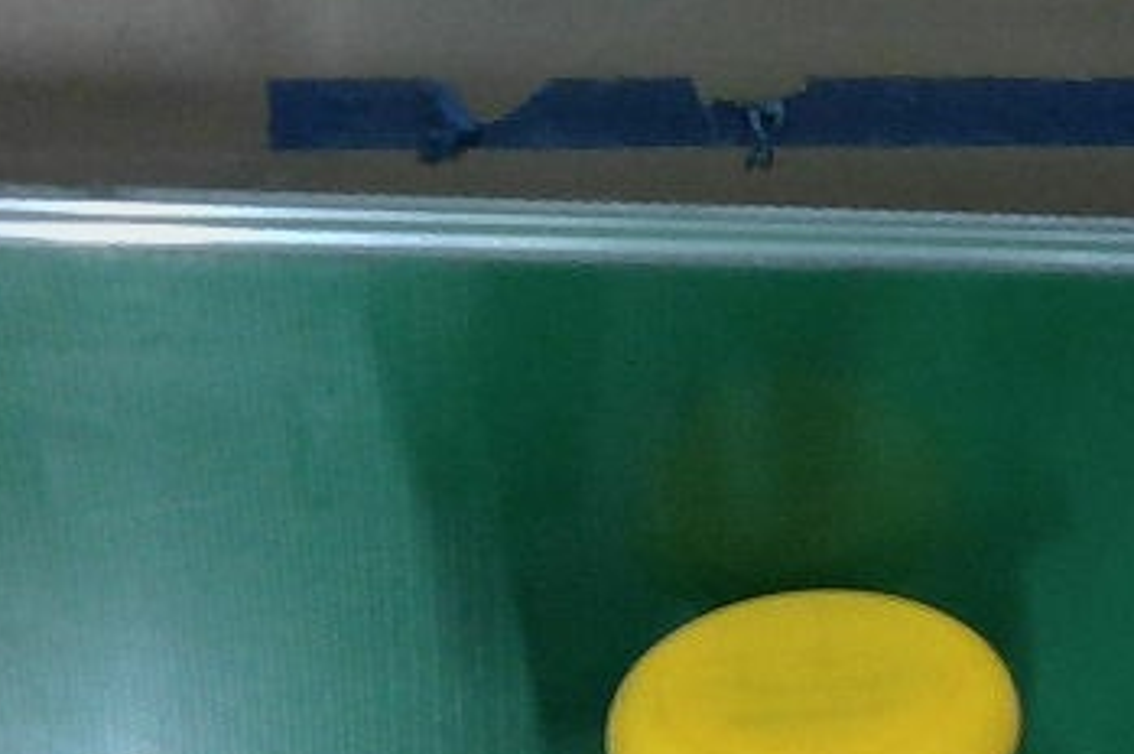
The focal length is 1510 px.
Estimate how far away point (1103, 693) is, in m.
0.165
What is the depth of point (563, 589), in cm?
15.7
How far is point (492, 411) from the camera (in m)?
0.151
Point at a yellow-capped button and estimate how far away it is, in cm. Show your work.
Location: (804, 726)
Edge pixels: (609, 728), (1018, 728)
Apparent span = 1018 - 609 = 409 px
Physical span ≈ 4.0 cm
Distance from the camera = focal length × physical span / apparent span = 1510 × 4.0 / 409 = 14.8 cm
